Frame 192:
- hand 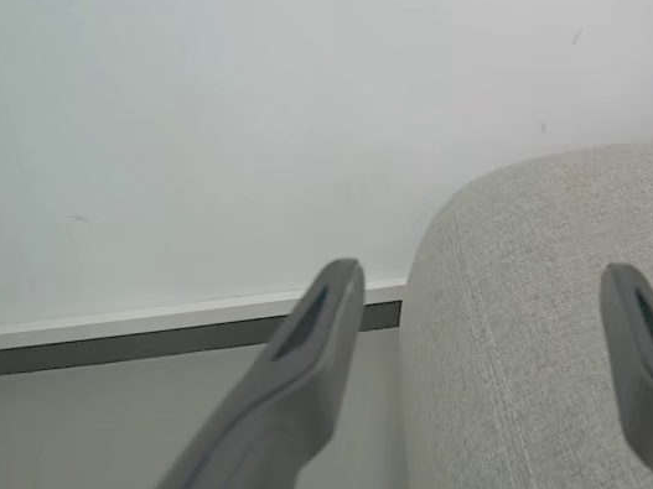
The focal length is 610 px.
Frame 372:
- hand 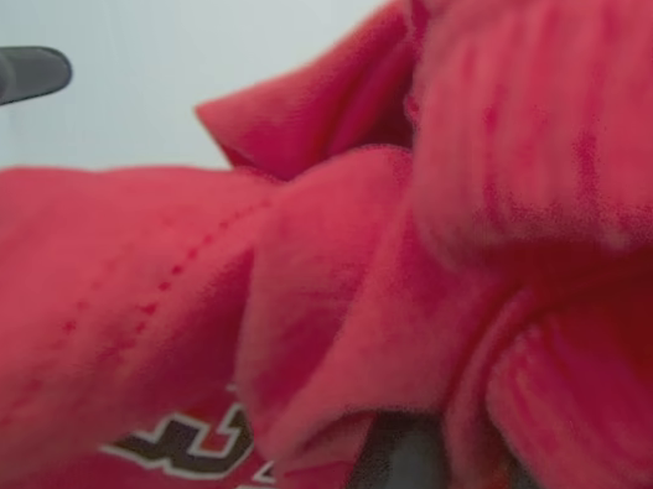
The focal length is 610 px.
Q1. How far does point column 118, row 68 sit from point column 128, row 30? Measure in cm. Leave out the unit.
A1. 5.7

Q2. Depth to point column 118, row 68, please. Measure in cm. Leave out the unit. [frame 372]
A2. 84.8

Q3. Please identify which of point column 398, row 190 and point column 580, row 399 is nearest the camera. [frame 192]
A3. point column 580, row 399

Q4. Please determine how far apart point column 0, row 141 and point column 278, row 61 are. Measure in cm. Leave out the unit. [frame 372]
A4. 53.0

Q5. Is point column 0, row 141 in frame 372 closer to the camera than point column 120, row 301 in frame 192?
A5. no

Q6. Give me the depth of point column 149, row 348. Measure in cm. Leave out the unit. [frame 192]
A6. 75.9

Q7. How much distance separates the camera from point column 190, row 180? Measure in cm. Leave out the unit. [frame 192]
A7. 63.8

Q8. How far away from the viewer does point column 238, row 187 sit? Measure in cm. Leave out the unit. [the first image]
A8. 64.3

